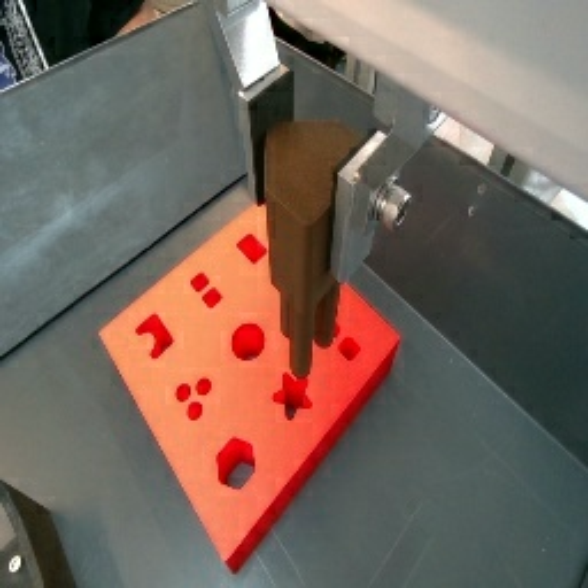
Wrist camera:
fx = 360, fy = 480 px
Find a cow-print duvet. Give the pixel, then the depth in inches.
I can't spot any cow-print duvet.
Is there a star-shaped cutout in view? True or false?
True.
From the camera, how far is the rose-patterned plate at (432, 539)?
I don't see the rose-patterned plate anywhere in the frame.
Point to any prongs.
(299, 345)
